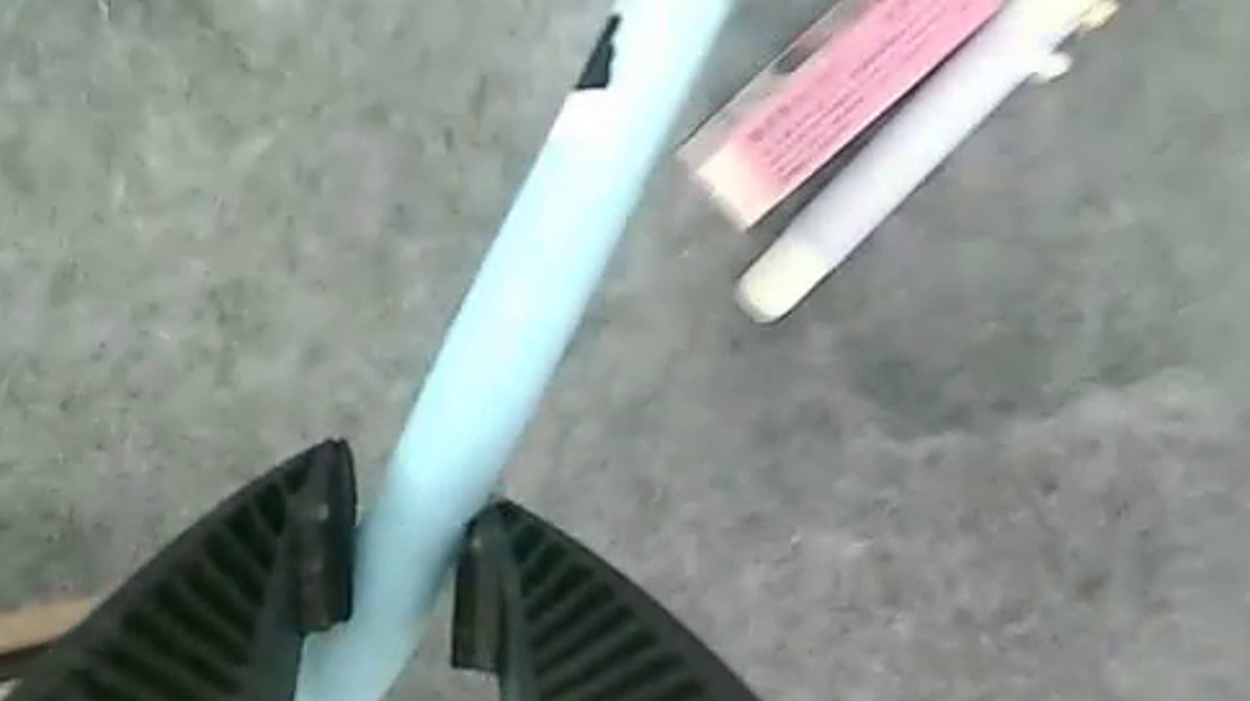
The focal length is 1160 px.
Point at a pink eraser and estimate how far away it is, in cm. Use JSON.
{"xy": [864, 55], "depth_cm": 20.6}
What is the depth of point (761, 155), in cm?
21.1
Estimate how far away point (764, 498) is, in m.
0.241
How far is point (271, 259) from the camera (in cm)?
22.3
